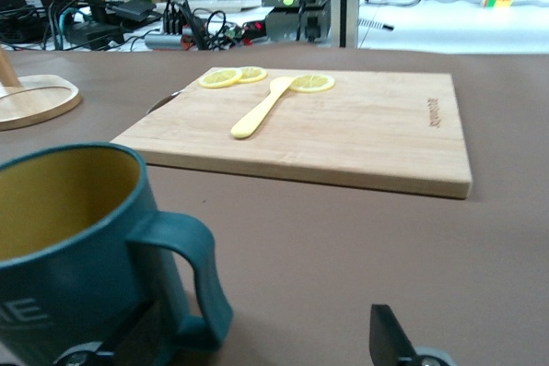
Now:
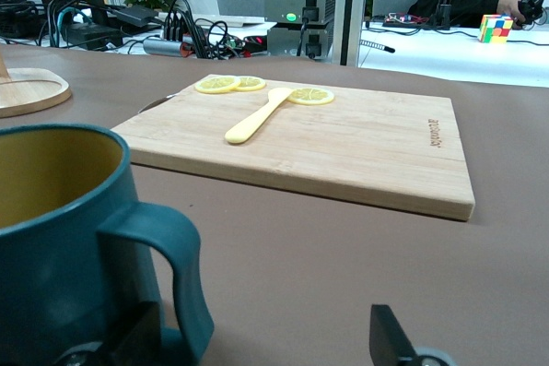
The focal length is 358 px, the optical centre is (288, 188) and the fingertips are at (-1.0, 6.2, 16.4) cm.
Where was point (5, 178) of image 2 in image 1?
[39, 197]
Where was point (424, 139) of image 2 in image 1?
[423, 120]
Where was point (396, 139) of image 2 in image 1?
[396, 122]
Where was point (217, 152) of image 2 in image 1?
[225, 148]
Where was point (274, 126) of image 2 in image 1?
[278, 117]
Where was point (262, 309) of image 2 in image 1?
[275, 293]
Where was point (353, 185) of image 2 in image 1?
[355, 172]
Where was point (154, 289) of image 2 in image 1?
[177, 285]
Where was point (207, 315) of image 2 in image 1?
[226, 303]
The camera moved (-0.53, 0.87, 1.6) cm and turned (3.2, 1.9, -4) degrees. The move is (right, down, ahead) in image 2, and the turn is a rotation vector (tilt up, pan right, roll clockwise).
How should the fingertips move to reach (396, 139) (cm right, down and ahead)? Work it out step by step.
In image 1: (396, 122)
Lens distortion: small
Without the rotation = (396, 122) rotated by (-3.2, -1.9, 4) degrees = (386, 150)
Disparity in y = 150 − 139 = 11 px
Pixels from centre = 150 − 188 = -38 px
Depth = (focal length × move down − pixels from centre × move ahead) / disparity = (358 × 0.87 − (-38) × 1.6) / 11 = (311.46 − (-60.8)) / 11 = 372.26 / 11 = 33.8 cm
Right of the camera = (x − centre x) × depth / focal length = (396 − 288) × 33.8 / 358 = 10.2 cm
Down from the camera = (y − centre y) × depth / focal length = (139 − 188) × 33.8 / 358 = -4.6 cm
From the fingertips = (right, down, depth) − fingertips = (10.2, -4.6, 33.8) − (-1.0, 6.2, 16.4) = (11.2, -10.8, 17.4) cm
Between the fingers? no
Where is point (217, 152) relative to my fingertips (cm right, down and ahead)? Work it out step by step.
In image 1: (225, 148)
Lens distortion: small
Without the rotation = (225, 148) rotated by (-3.2, -1.9, 4) degrees = (215, 163)
Disparity in y = 163 − 152 = 11 px
Pixels from centre = 163 − 188 = -25 px
Depth = (focal length × move down − pixels from centre × move ahead) / disparity = (358 × 0.87 − (-25) × 1.6) / 11 = (311.46 − (-40)) / 11 = 351.46 / 11 = 32.0 cm
Right of the camera = (x − centre x) × depth / focal length = (217 − 288) × 32.0 / 358 = -6.3 cm
Down from the camera = (y − centre y) × depth / focal length = (152 − 188) × 32.0 / 358 = -3.2 cm
From the fingertips = (right, down, depth) − fingertips = (-6.3, -3.2, 32.0) − (-1.0, 6.2, 16.4) = (-5.3, -9.4, 15.6) cm
Between the fingers? no
